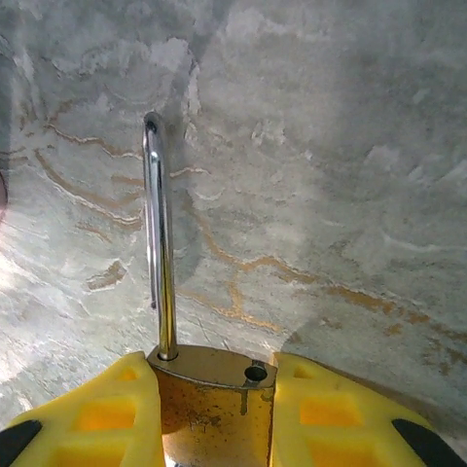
Based on this photo, what's the distance between the brass padlock at pixel (221, 398) and the thin silver shackle at pixel (156, 161)? Report lengths in cm. No need to be exact.
~5 centimetres
Give the true size of the thin silver shackle along its longest axis. Report lengths in cm. No need to be exact.
~6 centimetres
